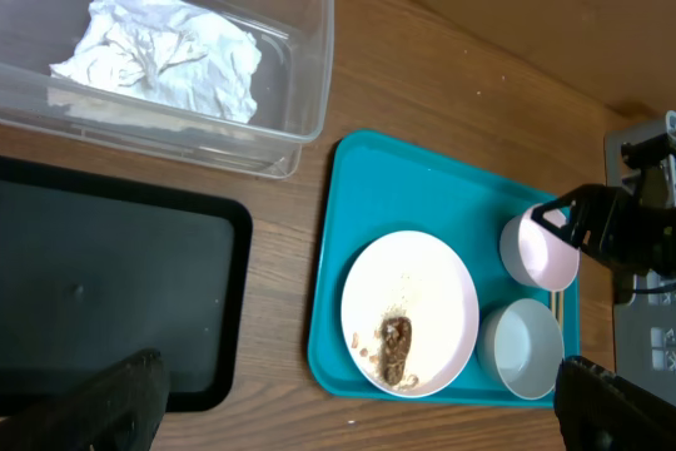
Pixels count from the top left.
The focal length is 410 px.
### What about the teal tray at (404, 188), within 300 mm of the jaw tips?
No

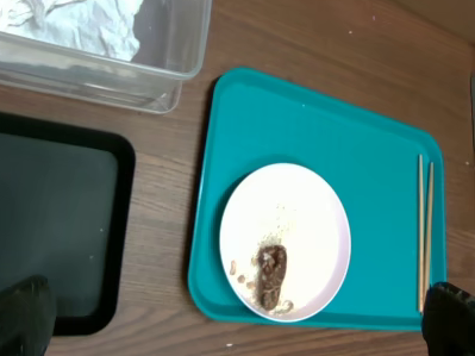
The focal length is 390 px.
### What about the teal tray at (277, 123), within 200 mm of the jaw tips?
No

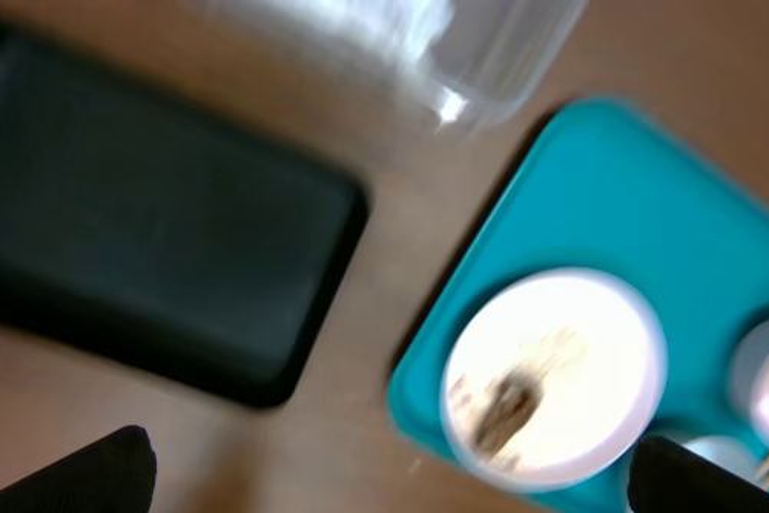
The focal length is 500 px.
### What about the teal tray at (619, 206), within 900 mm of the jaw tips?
Yes

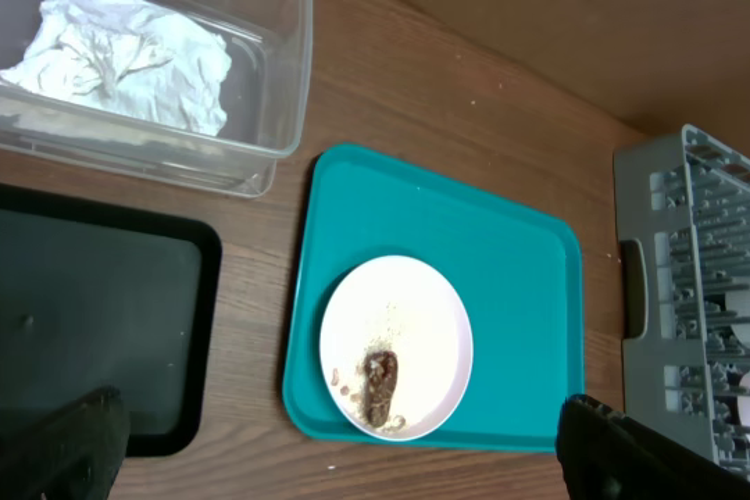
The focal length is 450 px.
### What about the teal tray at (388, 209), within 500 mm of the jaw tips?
Yes

